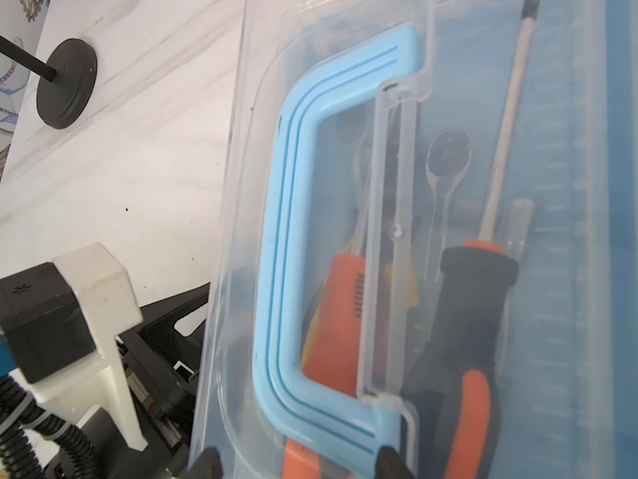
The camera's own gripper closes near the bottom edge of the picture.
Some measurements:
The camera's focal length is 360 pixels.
lateral correction for the blue C-shaped handle	Right
the blue C-shaped handle ahead of fingertips along the tool axis	1.7 centimeters
